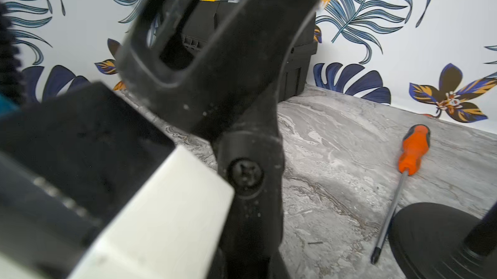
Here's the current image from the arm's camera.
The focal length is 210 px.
lateral correction for the thin black pole near (493, 230) = Right.
the thin black pole near (493, 230) distance from lens = 16.9 centimeters.
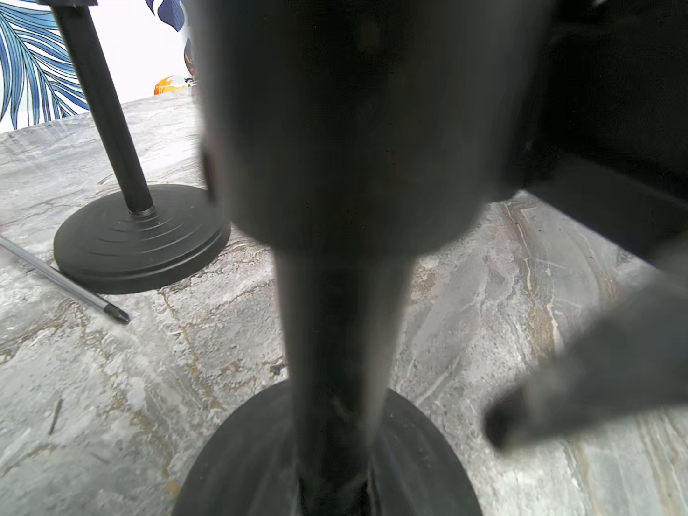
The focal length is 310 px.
lateral correction for the thin black pole near (76, 33) = Left.
the thin black pole near (76, 33) distance from lens = 15.5 centimeters.
